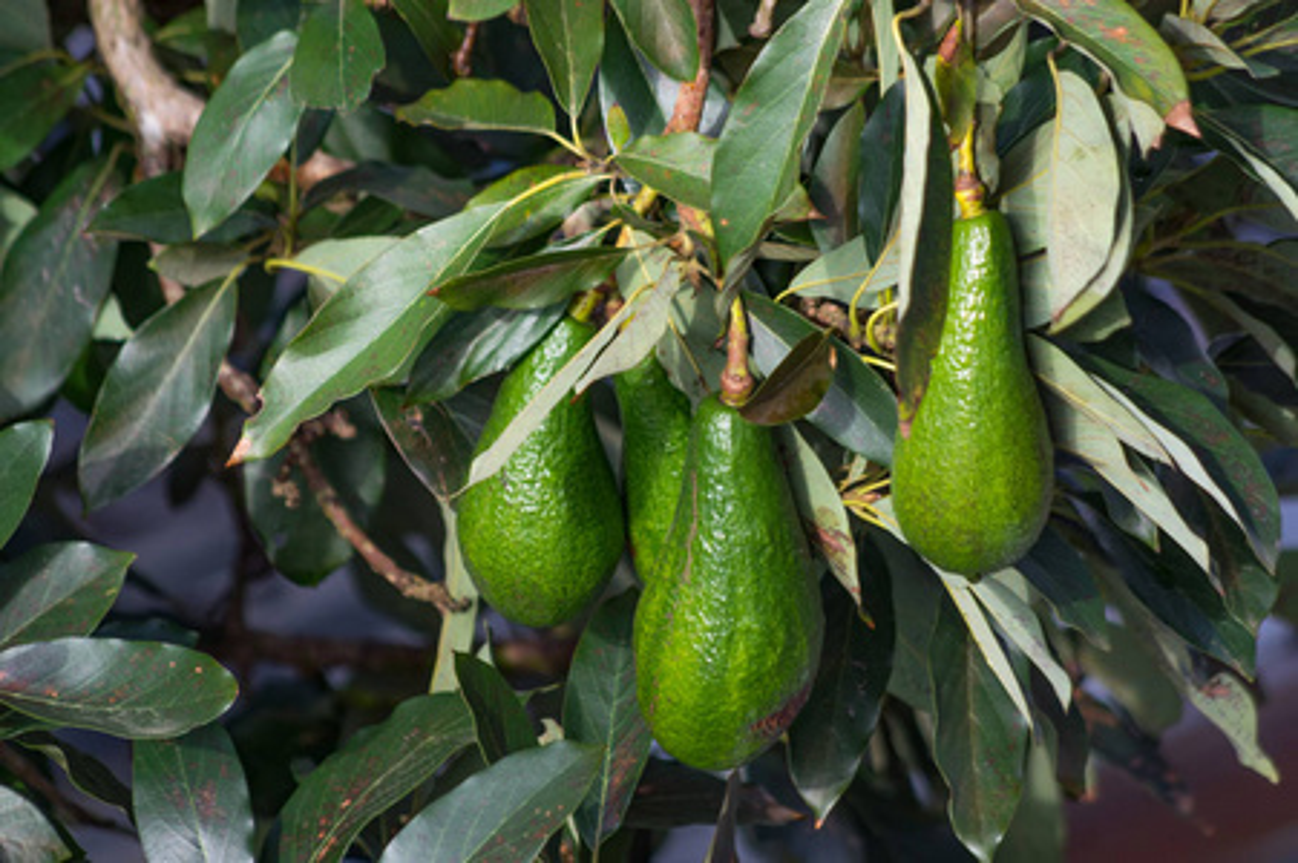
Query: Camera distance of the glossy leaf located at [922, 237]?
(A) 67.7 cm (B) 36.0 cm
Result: A
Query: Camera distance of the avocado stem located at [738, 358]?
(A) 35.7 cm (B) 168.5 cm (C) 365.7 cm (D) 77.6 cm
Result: D
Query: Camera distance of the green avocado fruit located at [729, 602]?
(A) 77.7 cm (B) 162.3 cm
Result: A
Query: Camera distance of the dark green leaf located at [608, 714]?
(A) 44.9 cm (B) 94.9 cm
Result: B
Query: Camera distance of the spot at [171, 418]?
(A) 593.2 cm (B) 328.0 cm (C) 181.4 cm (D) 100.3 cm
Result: D
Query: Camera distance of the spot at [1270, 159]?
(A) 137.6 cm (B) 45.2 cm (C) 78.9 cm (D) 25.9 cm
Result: C
